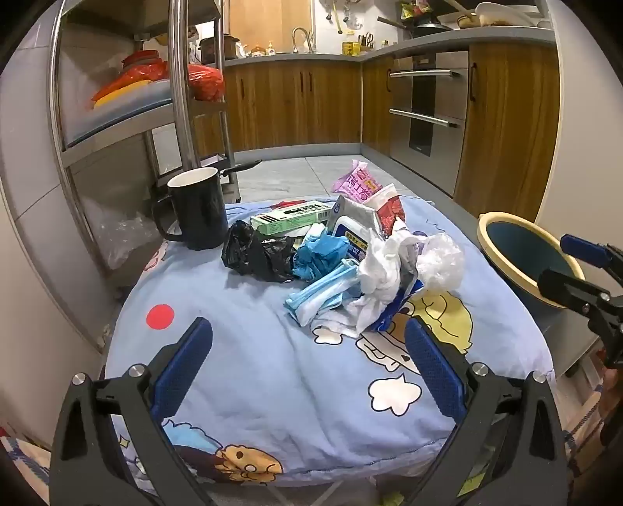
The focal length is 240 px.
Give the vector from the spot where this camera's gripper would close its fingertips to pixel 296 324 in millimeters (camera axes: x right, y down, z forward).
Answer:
(-11, 37, 109)

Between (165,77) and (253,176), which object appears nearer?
(165,77)

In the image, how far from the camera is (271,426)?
0.152m

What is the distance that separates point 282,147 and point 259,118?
277mm

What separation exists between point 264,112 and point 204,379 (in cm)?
167.6

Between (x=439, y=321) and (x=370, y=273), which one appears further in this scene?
(x=439, y=321)

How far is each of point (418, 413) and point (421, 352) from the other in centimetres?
11.2

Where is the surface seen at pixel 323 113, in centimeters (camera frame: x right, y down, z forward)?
(10.8, -101.7, 149.5)

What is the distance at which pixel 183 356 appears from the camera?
0.079 meters

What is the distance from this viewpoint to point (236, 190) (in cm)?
92.4

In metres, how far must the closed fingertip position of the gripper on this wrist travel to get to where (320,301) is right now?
0.092

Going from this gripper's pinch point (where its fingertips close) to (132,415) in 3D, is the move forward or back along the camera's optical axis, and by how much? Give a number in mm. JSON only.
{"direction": "back", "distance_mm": 89}

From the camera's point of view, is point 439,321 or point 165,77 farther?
point 165,77

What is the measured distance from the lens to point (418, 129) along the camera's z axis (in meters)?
0.931

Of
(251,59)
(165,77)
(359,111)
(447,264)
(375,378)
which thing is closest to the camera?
(375,378)

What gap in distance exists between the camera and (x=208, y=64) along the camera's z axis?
3.737 ft

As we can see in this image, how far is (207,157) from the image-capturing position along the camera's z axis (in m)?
0.915

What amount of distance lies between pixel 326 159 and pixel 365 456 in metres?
1.693

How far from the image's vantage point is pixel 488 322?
0.697 ft

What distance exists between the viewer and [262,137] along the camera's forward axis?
153.5 cm

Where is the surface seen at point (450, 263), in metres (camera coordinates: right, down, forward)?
(0.154, 0.009, 0.227)

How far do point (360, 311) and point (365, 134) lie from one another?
168.6 cm

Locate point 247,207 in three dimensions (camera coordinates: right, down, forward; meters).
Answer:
(-0.117, -0.092, 0.443)

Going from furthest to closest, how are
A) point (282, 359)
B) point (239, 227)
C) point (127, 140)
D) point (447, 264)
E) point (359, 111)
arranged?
1. point (359, 111)
2. point (127, 140)
3. point (239, 227)
4. point (447, 264)
5. point (282, 359)

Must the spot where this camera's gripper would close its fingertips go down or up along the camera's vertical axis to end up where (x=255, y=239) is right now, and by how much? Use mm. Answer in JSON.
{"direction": "up", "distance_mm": 53}

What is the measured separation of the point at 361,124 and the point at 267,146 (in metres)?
0.722

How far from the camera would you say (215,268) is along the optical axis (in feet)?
1.029
